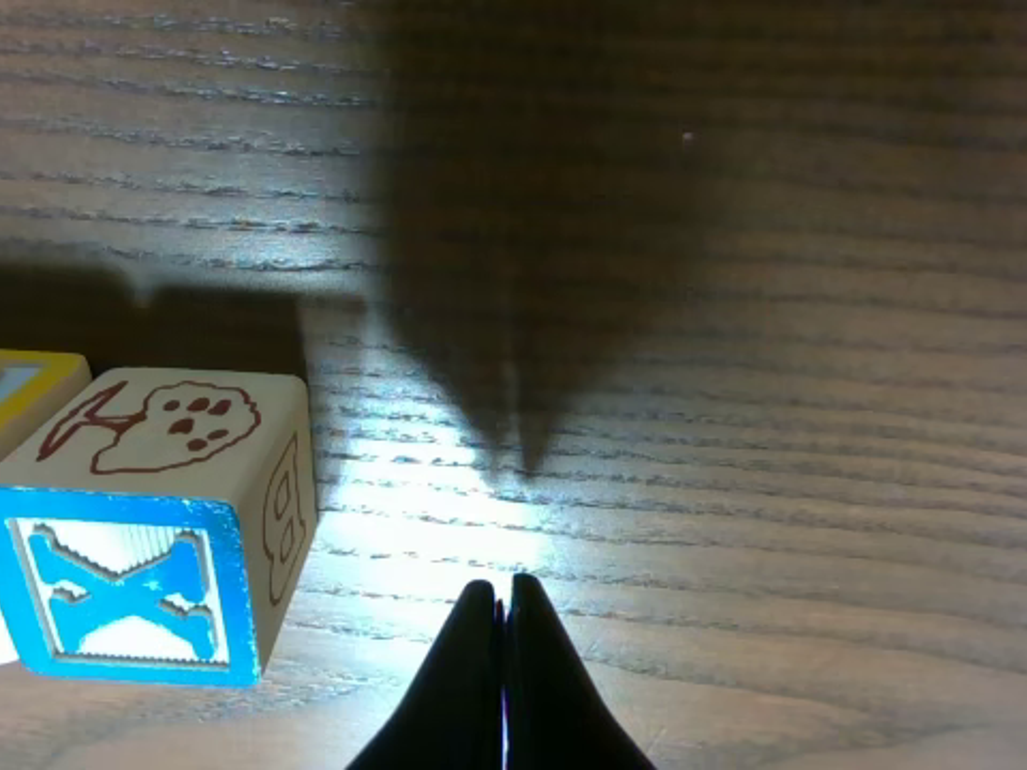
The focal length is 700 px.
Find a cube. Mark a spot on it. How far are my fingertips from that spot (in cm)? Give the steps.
Where the fingertips would meet: at (488, 637), depth ≈ 9.5 cm
Cube: at (146, 510), depth ≈ 7.6 cm
Ahead = object depth - fingertip depth = 7.6 - 9.5 = -1.9 cm
Right of the fingertips ≈ -3.7 cm
Down from the fingertips ≈ -2.1 cm
Distance = √(ahead² + right² + down²) = √((-1.9)² + (-3.7)² + (-2.1)²) = 4.7 cm
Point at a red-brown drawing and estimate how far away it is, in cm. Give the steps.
Position in the image: (193, 418)
Opposite edges: (52, 427), (255, 427)
Apparent size = 255 - 52 = 203 px
Real size ≈ 2.5 cm
Distance from the camera = focal length · real size / apparent size = 700 · 2.5 / 203 = 8.6 cm
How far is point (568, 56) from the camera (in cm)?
8.1
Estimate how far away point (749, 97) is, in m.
0.083
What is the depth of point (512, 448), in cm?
10.6
